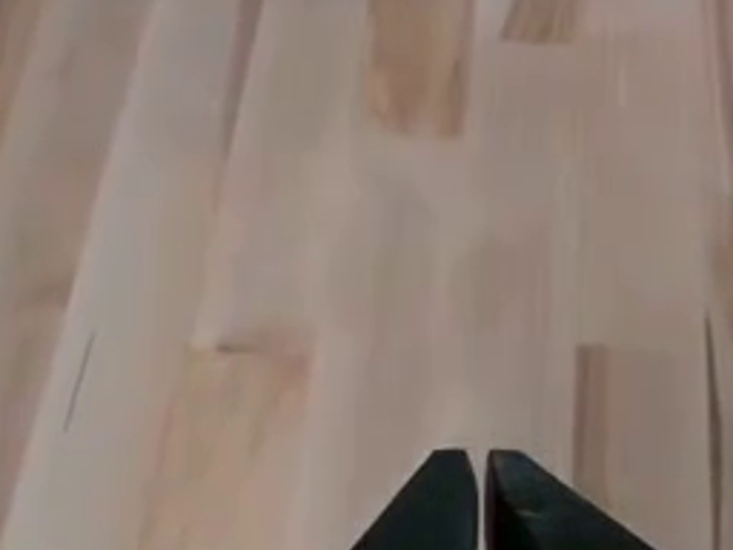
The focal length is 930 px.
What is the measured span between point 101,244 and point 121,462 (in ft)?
0.27

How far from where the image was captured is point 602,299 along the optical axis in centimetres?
31.9

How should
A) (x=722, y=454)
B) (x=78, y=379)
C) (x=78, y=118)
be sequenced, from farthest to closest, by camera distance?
1. (x=78, y=118)
2. (x=78, y=379)
3. (x=722, y=454)

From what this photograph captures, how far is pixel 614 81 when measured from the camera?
1.190 ft

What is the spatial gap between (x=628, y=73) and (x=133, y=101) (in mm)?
193

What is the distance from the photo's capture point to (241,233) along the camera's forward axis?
1.122 feet

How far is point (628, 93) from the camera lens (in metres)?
0.36

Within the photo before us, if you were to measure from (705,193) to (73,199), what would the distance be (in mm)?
232

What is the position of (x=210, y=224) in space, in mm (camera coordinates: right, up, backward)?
(-56, 17, -344)

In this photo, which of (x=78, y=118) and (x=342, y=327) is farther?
(x=78, y=118)

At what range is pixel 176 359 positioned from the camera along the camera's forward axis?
1.049 feet

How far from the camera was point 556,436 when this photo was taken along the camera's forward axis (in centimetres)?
29.7

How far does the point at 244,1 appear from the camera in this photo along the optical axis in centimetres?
39.5

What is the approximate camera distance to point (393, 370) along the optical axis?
0.31 metres

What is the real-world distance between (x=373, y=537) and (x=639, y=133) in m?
0.30

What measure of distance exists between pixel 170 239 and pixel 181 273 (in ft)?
0.05

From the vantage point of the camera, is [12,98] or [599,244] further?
[12,98]

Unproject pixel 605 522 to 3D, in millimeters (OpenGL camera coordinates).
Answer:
(22, -23, -84)

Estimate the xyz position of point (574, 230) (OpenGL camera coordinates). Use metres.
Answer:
(0.074, 0.015, -0.333)

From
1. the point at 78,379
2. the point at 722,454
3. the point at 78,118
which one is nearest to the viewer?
the point at 722,454

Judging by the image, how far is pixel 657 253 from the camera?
1.071 ft

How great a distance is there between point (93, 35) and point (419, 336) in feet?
0.62

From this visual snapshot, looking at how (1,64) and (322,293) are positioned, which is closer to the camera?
(322,293)
